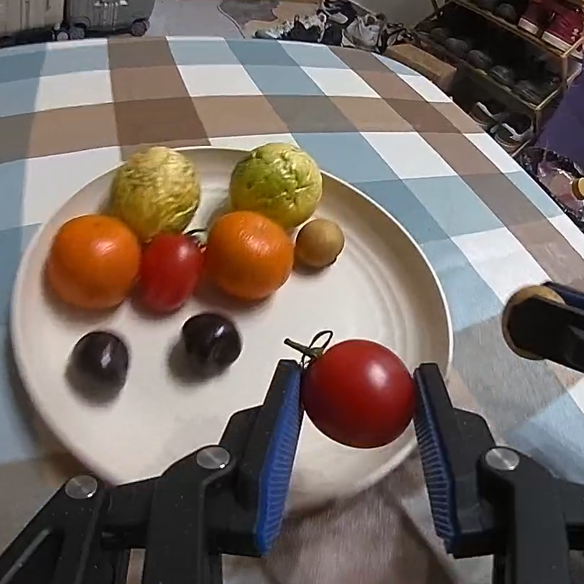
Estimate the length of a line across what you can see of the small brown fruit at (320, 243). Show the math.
True size ≈ 2.5 cm
Opposite edges: (320, 218), (320, 268)
Size in the image = 268 − 218 = 50 px
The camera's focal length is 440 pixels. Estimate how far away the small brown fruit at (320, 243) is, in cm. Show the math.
Distance = focal length × true size ÷ size in the image = 440 × 2.5 ÷ 50 = 22.0 cm
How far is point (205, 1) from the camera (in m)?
1.82
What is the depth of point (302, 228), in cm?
22.7
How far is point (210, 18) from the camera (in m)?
1.67
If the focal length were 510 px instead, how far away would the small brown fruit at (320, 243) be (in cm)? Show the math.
Distance = focal length × true size ÷ size in the image = 510 × 2.5 ÷ 50 = 25.5 cm
